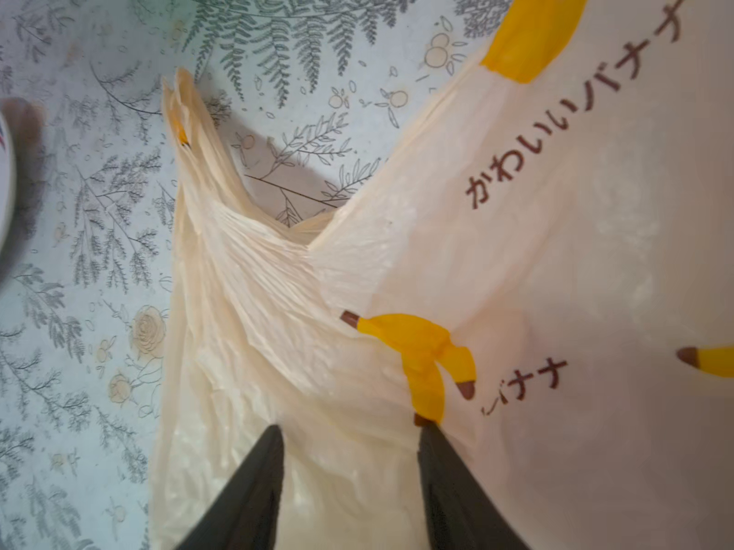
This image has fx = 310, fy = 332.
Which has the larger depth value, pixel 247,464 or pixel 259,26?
pixel 259,26

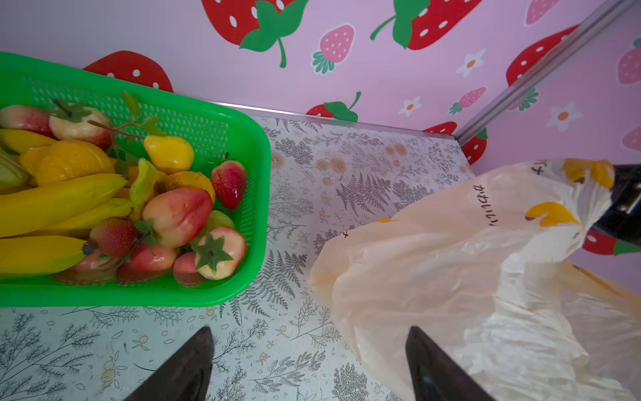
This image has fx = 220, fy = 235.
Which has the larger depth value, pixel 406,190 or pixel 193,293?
pixel 406,190

